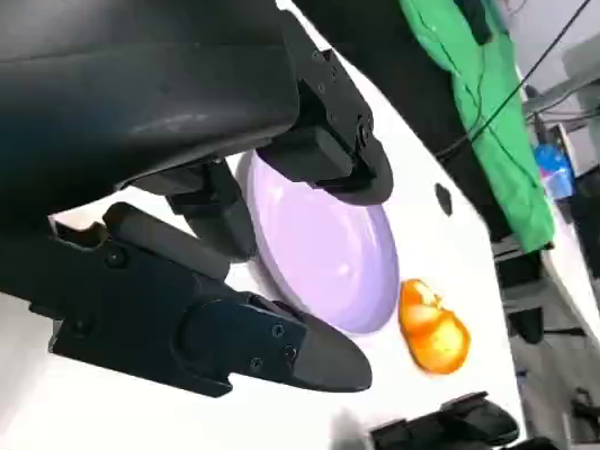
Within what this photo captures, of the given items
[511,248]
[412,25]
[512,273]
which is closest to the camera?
[412,25]

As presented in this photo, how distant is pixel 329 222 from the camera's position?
0.422m

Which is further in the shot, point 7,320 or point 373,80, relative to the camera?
point 373,80

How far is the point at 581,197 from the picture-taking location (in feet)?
5.517

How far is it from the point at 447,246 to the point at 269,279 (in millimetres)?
396

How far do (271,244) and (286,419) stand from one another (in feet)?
0.418

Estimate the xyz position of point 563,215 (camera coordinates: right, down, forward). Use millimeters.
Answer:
(797, -29, 1323)

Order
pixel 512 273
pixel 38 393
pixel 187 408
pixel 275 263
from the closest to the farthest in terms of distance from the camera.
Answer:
pixel 38 393
pixel 187 408
pixel 275 263
pixel 512 273

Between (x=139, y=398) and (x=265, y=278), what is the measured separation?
12.7 cm

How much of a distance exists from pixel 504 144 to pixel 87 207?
0.708 m

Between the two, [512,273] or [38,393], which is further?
[512,273]

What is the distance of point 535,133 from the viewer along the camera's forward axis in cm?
140.8

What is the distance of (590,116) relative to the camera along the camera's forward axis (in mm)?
1169

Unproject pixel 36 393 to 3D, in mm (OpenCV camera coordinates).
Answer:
(-116, 75, 192)

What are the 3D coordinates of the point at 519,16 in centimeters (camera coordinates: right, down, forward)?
(85.5, -81.7, 173.1)

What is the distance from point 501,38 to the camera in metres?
1.122

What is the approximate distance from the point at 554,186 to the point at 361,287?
938mm

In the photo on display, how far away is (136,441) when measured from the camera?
21.7 centimetres

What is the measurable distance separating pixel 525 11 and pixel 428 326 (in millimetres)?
1741

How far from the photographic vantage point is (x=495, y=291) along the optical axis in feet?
2.472

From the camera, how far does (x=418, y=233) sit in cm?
58.2

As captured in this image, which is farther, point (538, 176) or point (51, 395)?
point (538, 176)

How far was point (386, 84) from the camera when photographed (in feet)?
2.146
